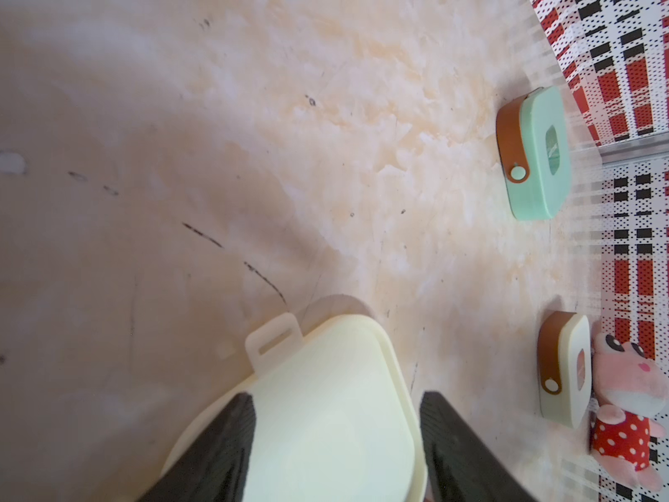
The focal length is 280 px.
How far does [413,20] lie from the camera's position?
17.3 centimetres

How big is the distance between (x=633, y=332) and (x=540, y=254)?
46.1 centimetres

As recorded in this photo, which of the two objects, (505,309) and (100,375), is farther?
(505,309)

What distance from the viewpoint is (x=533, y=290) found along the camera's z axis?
30.3 centimetres

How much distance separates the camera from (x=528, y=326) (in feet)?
0.959

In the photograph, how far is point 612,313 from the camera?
587mm

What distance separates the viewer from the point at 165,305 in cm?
8.8

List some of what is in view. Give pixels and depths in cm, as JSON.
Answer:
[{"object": "red dotted dress", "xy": [630, 420], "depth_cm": 42.8}, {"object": "closed cream case", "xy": [564, 370], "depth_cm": 29.1}, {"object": "closed mint green case", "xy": [538, 152], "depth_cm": 23.6}]

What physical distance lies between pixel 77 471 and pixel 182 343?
3.7 centimetres

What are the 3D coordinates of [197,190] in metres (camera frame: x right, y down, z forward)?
(-0.046, -0.019, 0.095)

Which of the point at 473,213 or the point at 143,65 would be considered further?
the point at 473,213

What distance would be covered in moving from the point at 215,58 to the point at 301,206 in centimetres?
5.7

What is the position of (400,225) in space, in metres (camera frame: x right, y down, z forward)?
(0.038, -0.014, 0.163)

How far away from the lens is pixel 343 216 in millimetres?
135

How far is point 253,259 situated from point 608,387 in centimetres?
61.1

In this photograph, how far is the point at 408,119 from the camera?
0.552ft

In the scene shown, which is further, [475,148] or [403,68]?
[475,148]

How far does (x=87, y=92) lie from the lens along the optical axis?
0.077 m
